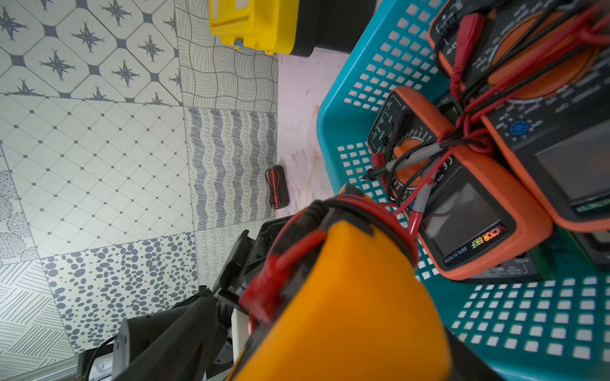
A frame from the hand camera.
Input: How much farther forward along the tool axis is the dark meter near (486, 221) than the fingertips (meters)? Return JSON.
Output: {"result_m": 0.058}
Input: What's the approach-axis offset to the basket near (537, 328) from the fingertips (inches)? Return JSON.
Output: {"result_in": 0.9}
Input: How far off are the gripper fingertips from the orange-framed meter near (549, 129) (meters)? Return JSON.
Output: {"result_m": 0.168}
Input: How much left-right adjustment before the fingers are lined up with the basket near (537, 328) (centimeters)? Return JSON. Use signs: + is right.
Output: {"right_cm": 15.2}
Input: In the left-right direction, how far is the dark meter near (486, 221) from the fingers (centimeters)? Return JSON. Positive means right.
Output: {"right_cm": 12.4}
